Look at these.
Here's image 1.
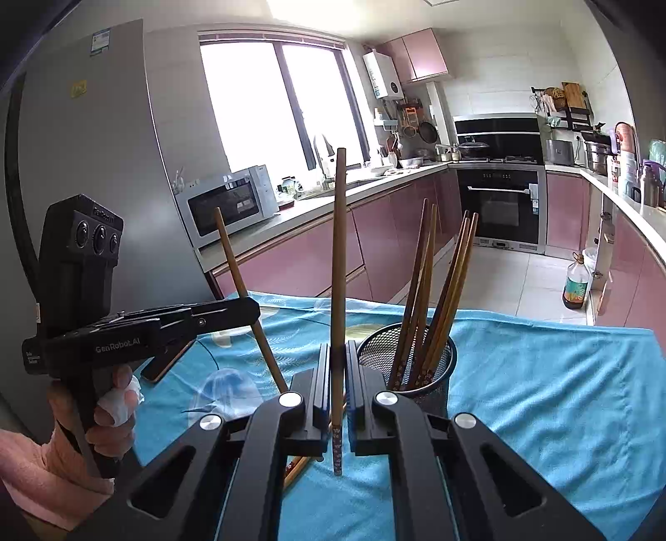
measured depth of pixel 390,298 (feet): 5
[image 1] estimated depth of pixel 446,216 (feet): 7
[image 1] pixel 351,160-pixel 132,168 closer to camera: pixel 132,168
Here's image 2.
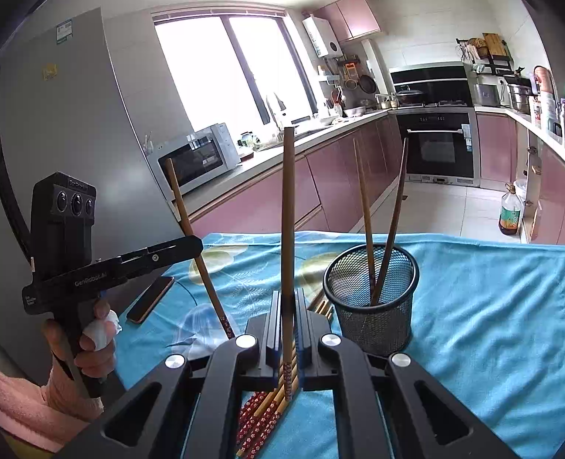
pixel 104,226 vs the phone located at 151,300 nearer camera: phone located at 151,300
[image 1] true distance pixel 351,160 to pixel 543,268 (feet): 6
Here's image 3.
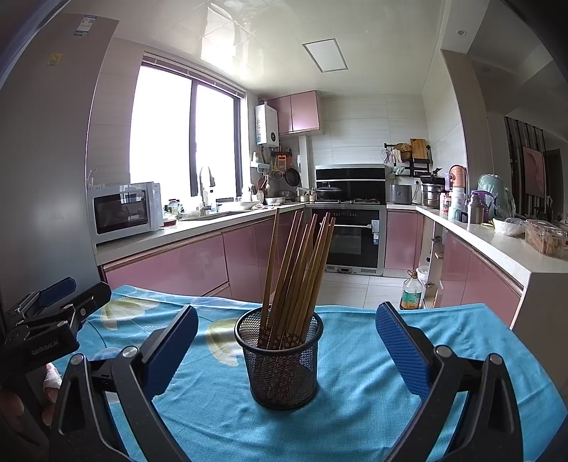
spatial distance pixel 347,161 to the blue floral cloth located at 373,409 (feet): 9
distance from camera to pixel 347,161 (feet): 8
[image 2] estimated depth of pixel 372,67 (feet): 7
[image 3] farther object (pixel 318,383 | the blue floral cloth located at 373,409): pixel 318,383
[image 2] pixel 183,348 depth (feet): 1
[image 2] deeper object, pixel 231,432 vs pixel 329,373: pixel 329,373
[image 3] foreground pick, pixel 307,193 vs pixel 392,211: pixel 392,211
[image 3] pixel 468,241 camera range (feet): 2
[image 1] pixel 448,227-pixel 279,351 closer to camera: pixel 279,351
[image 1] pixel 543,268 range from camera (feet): 5
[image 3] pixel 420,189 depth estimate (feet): 7
